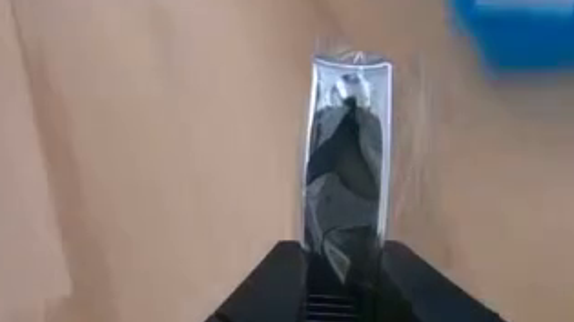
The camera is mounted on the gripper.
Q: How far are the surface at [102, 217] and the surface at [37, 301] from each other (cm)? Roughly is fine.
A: 4
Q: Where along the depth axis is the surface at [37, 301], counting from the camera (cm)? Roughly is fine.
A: 23
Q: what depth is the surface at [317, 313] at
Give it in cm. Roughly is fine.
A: 10
